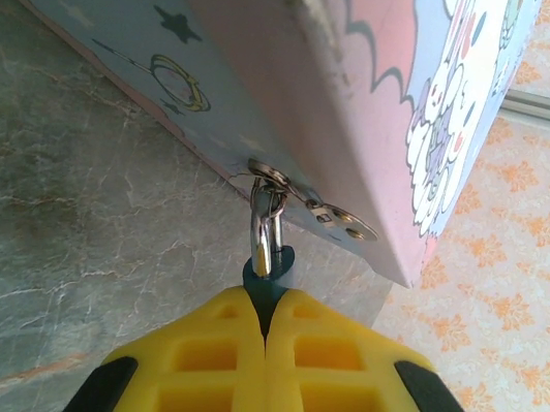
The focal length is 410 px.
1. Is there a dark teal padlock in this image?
yes
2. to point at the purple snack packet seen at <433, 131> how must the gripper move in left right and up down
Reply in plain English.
I don't see a purple snack packet.
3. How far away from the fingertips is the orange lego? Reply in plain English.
I can't tell, because I don't see any orange lego.
